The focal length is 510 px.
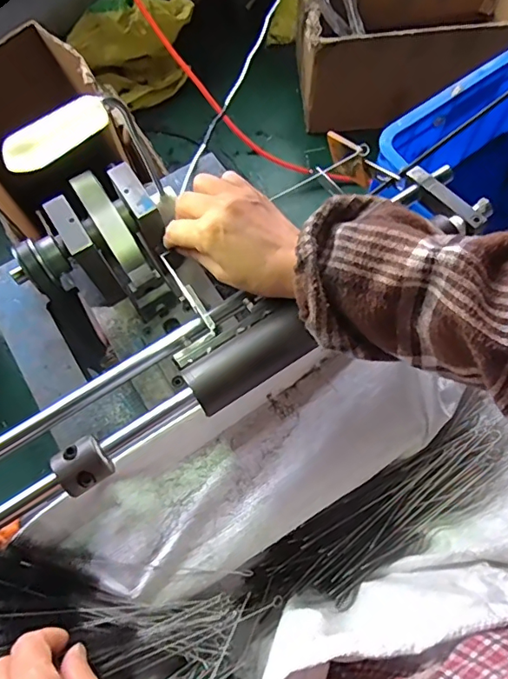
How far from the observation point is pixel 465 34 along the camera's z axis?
1053 mm

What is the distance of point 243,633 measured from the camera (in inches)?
19.18

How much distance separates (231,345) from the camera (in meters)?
0.406

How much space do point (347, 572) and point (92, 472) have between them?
0.261m

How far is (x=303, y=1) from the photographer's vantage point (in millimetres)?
1147

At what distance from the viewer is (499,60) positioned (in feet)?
2.376

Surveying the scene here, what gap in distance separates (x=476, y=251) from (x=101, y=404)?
373 mm

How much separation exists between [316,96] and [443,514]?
3.428 ft

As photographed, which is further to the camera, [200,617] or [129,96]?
[129,96]

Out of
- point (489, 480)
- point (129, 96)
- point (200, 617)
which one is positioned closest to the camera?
point (200, 617)

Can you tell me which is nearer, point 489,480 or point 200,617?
point 200,617

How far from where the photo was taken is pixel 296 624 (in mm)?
448

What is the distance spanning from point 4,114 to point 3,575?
1140 mm

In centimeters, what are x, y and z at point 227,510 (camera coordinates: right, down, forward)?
(-2.5, 15.9, 47.4)

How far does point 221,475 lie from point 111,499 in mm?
99

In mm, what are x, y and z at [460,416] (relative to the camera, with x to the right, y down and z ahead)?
(209, 78, 510)

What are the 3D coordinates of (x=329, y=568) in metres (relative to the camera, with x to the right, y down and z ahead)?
(0.073, 0.220, 0.491)

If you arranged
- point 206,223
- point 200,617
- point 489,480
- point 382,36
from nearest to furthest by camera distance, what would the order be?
point 206,223, point 200,617, point 489,480, point 382,36

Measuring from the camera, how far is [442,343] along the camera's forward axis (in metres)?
0.353

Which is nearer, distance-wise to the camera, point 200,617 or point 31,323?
point 200,617

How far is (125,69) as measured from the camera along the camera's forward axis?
138.8 cm

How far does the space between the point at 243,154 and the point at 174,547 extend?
3.654 ft

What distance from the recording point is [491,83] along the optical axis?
2.429 feet
